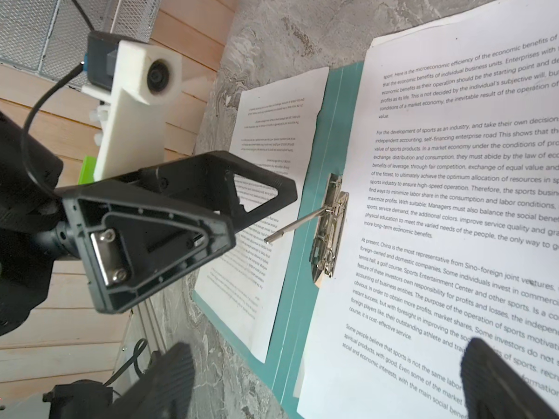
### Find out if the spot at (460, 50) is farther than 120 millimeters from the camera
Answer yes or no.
yes

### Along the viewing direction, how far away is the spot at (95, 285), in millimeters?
About 180 millimeters from the camera.

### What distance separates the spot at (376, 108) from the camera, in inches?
10.2 inches.

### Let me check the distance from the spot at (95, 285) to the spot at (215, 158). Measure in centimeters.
My estimate is 11.5 centimeters.

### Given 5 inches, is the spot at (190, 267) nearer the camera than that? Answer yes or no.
no

